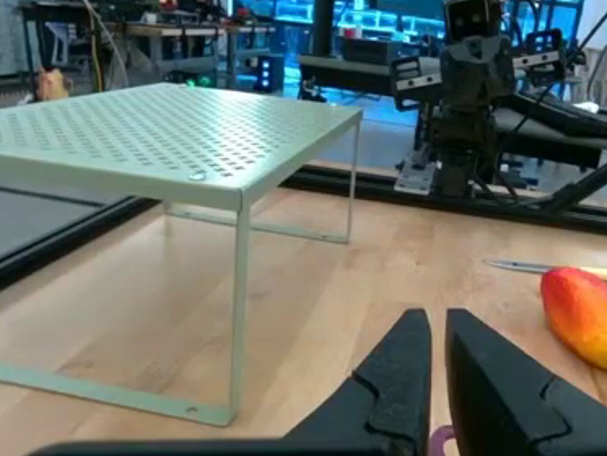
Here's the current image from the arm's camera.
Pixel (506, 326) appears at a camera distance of 45 cm.
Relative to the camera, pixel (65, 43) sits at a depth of 437 cm.
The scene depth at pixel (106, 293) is 48 cm.
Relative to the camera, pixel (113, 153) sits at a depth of 33 cm.
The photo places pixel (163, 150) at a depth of 34 cm.
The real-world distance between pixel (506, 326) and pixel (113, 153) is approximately 34 cm.
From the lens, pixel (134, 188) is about 30 cm away.
